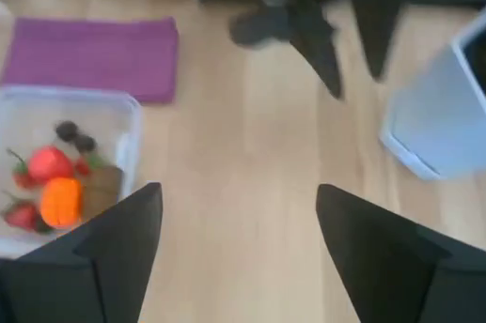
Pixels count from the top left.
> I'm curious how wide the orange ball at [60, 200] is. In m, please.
about 0.040 m
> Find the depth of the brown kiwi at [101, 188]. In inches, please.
about 12.6 in
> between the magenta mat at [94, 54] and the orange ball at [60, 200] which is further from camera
the magenta mat
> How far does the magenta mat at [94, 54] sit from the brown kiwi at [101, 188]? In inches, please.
about 7.9 in
